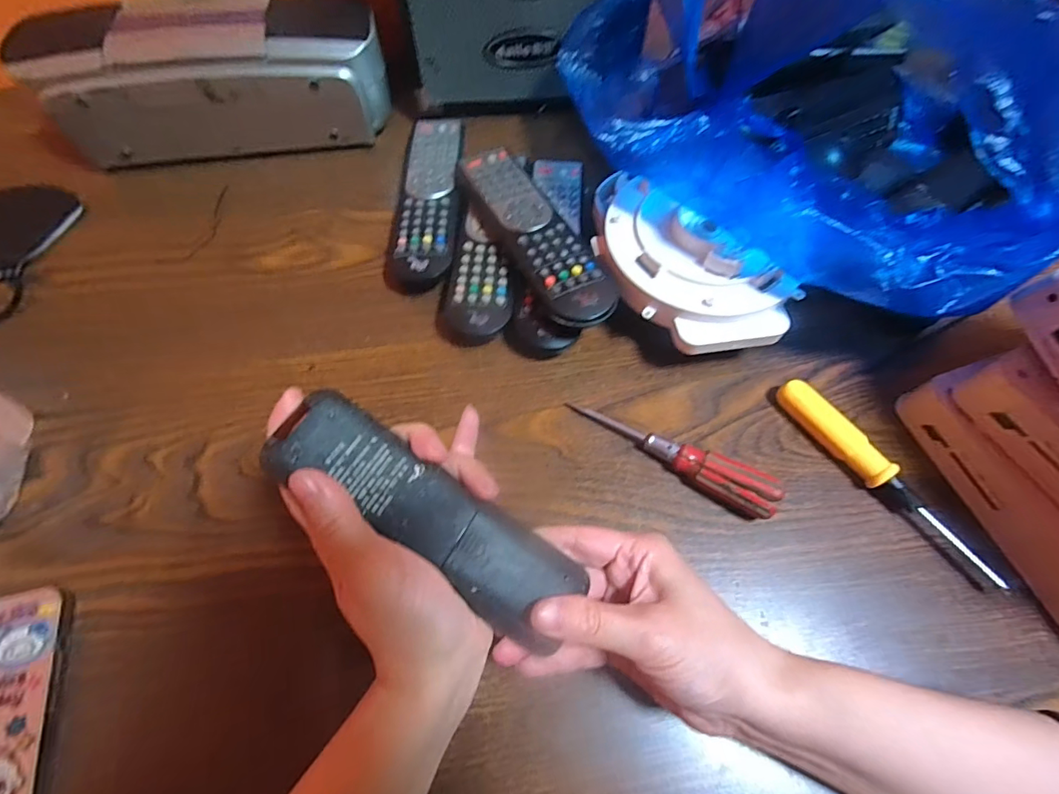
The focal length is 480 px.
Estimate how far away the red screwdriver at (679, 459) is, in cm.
30.8
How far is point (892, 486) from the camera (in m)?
0.294
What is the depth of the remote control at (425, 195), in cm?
41.3
